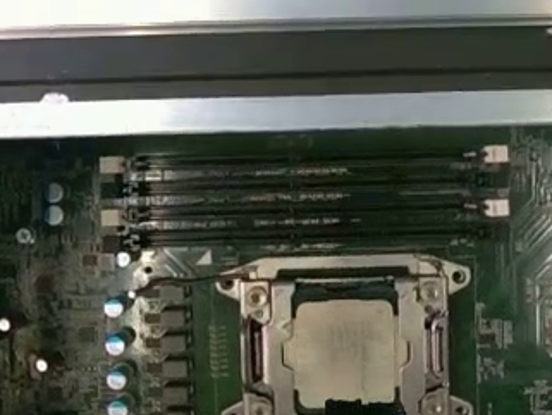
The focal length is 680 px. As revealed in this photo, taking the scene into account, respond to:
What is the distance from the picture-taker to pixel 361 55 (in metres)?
0.127

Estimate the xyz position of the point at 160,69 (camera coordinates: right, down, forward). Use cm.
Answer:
(-2.2, -2.6, 12.9)

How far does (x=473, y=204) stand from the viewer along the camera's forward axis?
0.272 meters

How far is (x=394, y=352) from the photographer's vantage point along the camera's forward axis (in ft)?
0.906

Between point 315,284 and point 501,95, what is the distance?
0.534ft

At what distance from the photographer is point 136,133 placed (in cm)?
13.2

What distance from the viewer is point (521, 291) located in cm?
27.8

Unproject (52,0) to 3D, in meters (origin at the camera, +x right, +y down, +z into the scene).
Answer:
(-0.100, -0.093, 0.307)

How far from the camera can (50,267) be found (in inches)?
11.46

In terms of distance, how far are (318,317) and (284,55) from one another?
16.7 cm

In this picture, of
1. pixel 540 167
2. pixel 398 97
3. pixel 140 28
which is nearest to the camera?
pixel 398 97

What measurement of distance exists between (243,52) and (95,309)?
19.1cm

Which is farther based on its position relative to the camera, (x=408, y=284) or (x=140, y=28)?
(x=140, y=28)

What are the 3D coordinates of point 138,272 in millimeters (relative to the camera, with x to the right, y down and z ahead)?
(-57, 27, 289)

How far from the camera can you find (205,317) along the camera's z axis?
0.288 metres

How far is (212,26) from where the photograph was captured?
0.304m

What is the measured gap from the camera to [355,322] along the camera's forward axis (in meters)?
0.275

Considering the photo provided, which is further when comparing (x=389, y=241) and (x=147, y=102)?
(x=389, y=241)

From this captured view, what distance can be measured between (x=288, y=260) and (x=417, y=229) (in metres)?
0.054

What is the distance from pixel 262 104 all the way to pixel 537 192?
18.3 cm

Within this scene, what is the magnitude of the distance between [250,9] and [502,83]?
0.196 metres

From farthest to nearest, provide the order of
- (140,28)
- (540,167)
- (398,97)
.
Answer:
(140,28), (540,167), (398,97)

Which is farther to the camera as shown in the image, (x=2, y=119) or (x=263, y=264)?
(x=263, y=264)
